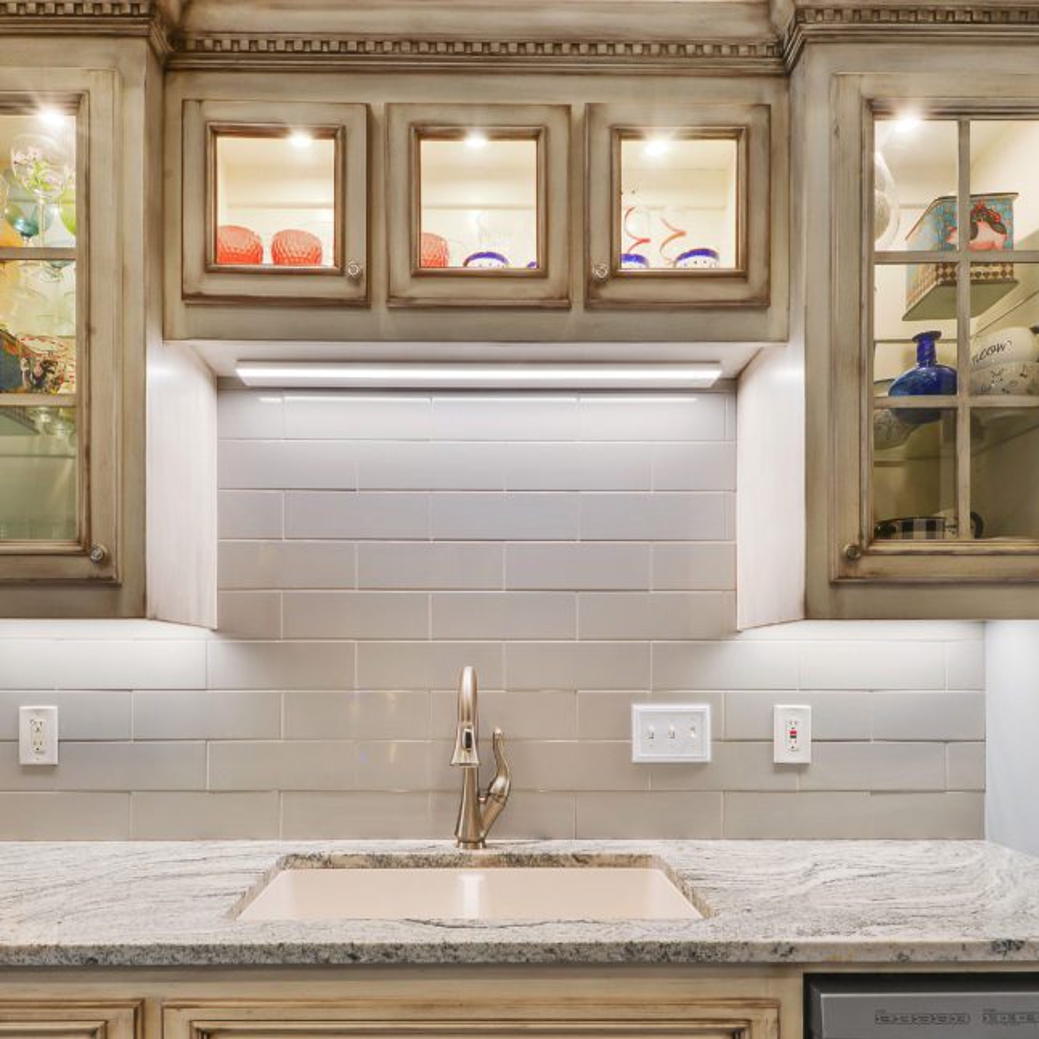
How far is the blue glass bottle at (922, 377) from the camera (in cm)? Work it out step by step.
Edge pixels: (940, 332), (896, 418)
Physical size ≈ 14.1 cm
Apparent size = √((940 - 896)² + (418 - 332)²) = 97 px
Focal length ≈ 1090 px
Distance = focal length · physical size / apparent size = 1090 · 14.1 / 97 = 158.4 cm
